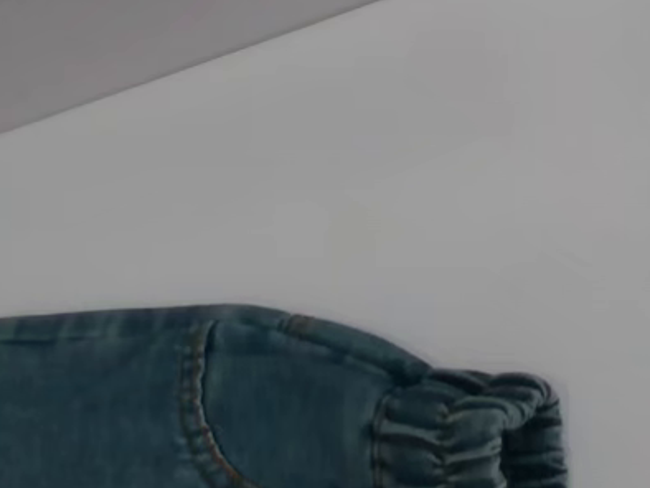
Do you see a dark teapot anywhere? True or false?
false
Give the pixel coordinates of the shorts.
(47,462)
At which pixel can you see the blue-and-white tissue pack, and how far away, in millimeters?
blue-and-white tissue pack not found
